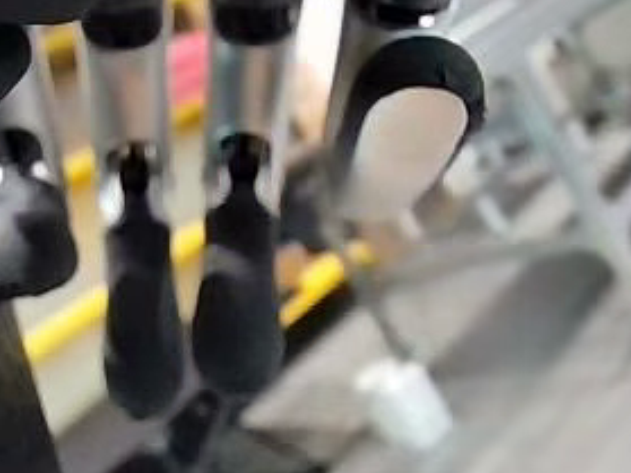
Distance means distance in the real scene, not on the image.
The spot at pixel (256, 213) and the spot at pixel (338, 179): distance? About 0.9 inches
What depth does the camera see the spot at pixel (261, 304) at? About 5.2 inches
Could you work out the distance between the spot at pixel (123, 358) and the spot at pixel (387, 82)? About 2.5 inches
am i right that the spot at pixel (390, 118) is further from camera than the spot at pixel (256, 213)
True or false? False
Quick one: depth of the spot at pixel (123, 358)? About 4.7 inches
